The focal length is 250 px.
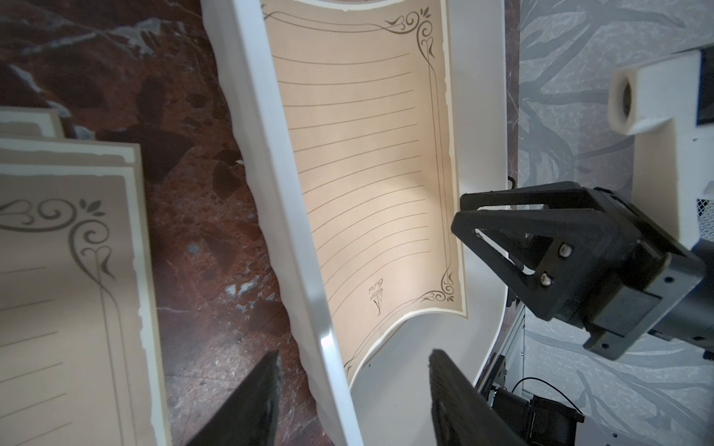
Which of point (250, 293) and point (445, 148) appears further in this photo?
point (445, 148)

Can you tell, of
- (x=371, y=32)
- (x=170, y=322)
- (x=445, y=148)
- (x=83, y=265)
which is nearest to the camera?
(x=83, y=265)

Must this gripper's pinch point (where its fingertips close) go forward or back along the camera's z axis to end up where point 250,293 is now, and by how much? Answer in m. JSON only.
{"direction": "forward", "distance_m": 0.054}

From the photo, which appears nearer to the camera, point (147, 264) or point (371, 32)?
point (147, 264)

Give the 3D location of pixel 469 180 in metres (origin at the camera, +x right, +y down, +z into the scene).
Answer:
(0.127, -0.043, 0.278)

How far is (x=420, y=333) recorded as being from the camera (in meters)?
0.269

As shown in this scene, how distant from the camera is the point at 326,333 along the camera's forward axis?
9.8 cm

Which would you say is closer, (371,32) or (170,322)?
(170,322)

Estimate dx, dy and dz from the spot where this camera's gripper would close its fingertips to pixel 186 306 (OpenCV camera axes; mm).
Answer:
(-86, -11, 31)

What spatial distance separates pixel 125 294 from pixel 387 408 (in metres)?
0.199

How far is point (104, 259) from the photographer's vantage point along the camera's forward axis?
102 millimetres

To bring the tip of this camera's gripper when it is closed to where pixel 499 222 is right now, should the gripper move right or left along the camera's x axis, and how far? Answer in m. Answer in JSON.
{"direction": "right", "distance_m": 0.091}

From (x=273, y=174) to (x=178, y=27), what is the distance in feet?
0.321

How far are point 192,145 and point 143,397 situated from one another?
11.2cm

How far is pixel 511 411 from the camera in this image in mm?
453

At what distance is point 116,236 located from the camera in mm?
104

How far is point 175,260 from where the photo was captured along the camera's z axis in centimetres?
12.2

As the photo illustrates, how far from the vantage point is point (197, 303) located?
0.130 metres

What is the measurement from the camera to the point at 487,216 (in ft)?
0.534

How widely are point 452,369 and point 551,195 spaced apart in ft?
0.522

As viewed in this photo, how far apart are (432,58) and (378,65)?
0.046m

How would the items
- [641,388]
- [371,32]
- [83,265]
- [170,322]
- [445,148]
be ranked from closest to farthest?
[83,265] → [170,322] → [371,32] → [445,148] → [641,388]

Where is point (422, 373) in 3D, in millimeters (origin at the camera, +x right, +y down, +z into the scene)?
(64, 134, 236)

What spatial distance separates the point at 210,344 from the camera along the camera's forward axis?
5.33 inches

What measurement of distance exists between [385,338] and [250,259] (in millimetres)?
151

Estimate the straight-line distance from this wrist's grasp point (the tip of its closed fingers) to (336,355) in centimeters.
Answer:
1.0

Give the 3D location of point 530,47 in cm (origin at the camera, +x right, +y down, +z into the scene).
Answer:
(40.2, -37.4, 57.1)
